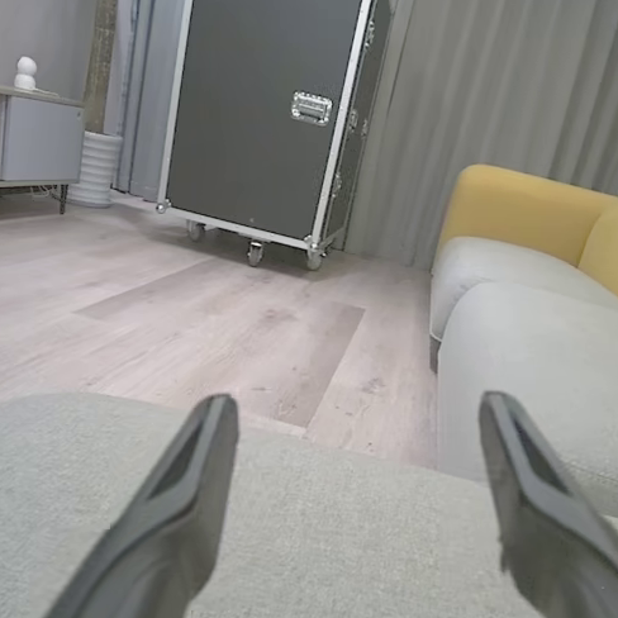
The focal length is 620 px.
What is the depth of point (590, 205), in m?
2.677
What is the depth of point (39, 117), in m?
2.407
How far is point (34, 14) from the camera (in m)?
2.714
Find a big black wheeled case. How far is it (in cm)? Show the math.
Pixel: (265, 85)
Edges: (177, 76), (358, 113)
Span in pixels = √((358 - 177)² + (113 - 76)²) = 185 px
Real span ≈ 74.7 cm
Depth = focal length × real span / span in pixels = 620 × 74.7 / 185 = 250.3 cm
